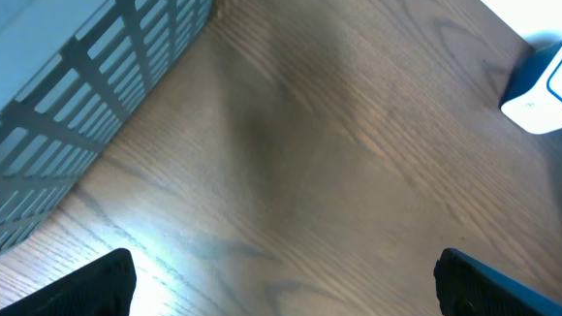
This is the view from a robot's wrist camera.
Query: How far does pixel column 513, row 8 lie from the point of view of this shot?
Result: 50.3 cm
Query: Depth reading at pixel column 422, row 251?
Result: 43.4 cm
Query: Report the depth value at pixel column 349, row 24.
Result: 44.9 cm
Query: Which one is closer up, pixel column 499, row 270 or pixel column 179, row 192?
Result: Pixel column 179, row 192
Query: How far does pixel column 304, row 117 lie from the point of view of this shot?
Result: 41.4 cm
